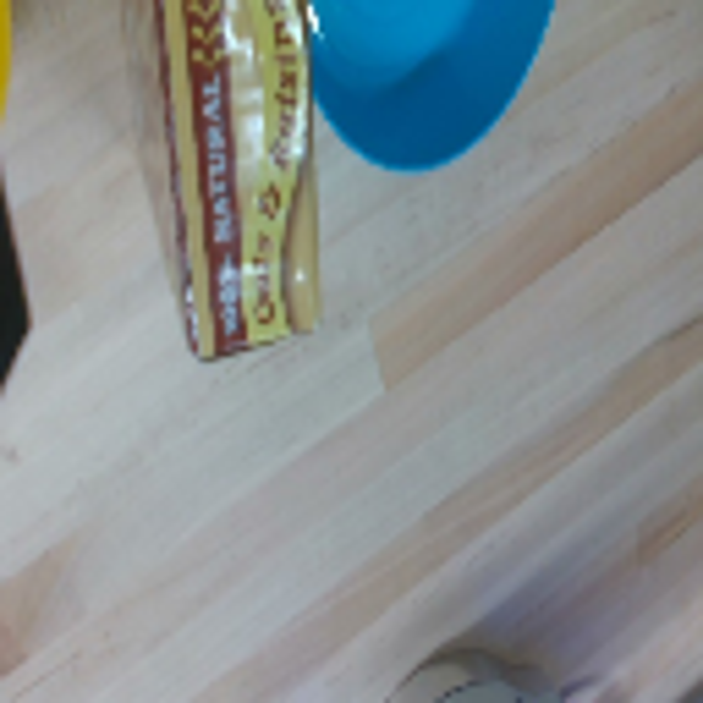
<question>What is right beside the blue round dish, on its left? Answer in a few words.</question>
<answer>a shiny packaged snack</answer>
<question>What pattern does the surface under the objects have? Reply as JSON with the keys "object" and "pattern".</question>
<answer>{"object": "surface", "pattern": "wood grain in diagonal strips"}</answer>
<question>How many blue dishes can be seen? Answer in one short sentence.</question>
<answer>There is one blue dish.</answer>
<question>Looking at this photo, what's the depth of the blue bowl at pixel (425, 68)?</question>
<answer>303 mm</answer>
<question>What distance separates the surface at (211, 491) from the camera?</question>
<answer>341 mm</answer>
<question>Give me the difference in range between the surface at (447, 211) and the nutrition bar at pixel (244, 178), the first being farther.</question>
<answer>171 mm</answer>
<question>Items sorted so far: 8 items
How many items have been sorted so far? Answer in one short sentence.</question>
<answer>So far, 8 items have been sorted.</answer>
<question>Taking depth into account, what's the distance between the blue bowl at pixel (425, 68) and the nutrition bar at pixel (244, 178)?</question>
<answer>161 mm</answer>
